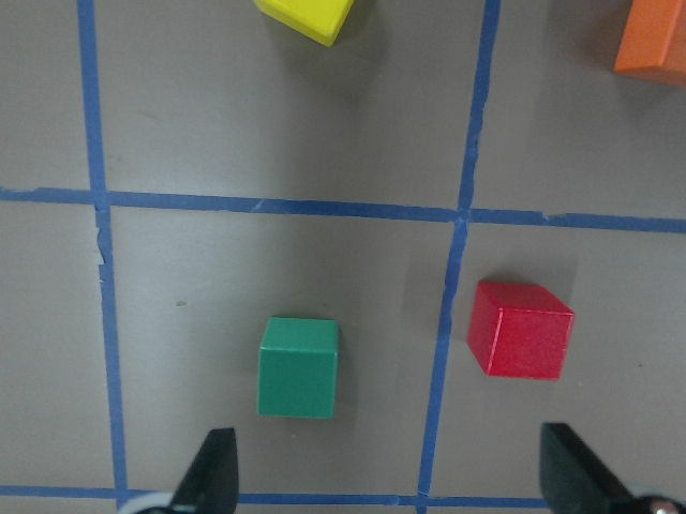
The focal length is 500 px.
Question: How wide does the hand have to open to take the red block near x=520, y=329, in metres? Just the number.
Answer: 0.064

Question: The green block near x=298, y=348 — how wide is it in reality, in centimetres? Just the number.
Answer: 4.8

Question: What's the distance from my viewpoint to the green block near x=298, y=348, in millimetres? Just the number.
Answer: 310

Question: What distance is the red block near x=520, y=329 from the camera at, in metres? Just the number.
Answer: 0.310

